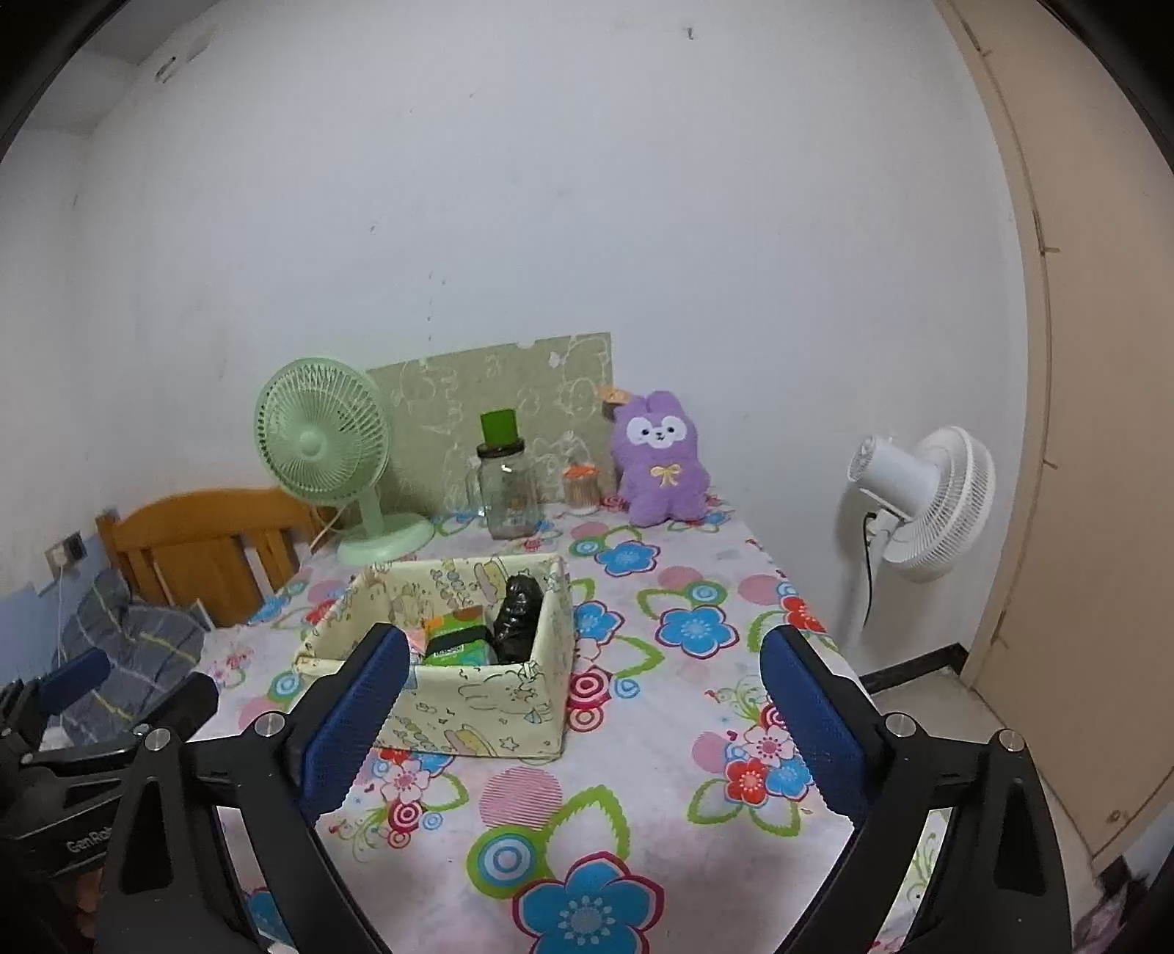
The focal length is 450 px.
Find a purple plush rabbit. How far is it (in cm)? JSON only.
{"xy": [654, 439], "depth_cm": 66.2}
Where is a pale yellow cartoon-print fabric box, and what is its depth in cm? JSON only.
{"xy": [454, 710], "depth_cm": 27.3}
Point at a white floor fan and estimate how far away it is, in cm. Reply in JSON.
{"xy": [935, 494], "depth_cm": 58.5}
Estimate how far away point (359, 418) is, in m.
0.533
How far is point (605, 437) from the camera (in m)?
0.764
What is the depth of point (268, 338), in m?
0.667
